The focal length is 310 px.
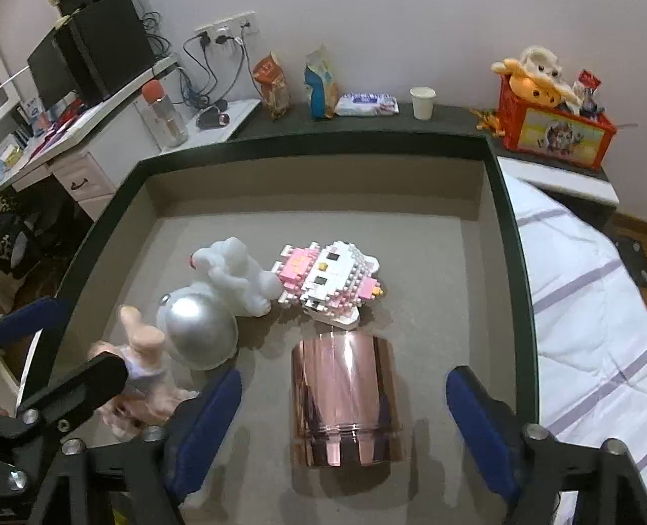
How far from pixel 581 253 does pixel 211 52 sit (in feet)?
4.03

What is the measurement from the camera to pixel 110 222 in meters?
0.21

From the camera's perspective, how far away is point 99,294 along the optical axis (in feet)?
0.66

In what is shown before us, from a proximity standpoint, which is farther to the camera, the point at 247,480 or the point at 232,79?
the point at 232,79

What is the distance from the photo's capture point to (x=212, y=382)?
9.7cm

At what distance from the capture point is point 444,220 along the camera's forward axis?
0.20m

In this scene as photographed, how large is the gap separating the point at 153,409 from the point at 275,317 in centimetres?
9.0

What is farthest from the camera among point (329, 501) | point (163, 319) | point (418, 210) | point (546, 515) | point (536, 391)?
point (418, 210)

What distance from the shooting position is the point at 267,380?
0.16 meters

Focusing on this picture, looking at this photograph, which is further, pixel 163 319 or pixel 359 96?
pixel 359 96

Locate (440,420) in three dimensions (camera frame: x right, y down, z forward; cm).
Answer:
(5.7, 7.7, 13.2)

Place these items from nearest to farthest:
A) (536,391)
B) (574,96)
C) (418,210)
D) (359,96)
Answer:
1. (536,391)
2. (418,210)
3. (574,96)
4. (359,96)

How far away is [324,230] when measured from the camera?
217mm

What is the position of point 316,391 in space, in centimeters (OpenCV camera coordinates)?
(-0.3, 5.0, 11.5)

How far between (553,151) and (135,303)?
96.8 centimetres

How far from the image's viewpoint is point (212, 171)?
23.5 centimetres

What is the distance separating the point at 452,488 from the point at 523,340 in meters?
0.08

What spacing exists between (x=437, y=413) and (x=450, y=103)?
1053 mm

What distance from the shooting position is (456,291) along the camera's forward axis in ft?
0.56

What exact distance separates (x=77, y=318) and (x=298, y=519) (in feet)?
0.67

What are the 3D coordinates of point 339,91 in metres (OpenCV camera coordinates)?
(0.049, -0.600, 0.980)

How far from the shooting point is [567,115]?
55.9 centimetres

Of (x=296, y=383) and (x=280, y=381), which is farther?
(x=280, y=381)
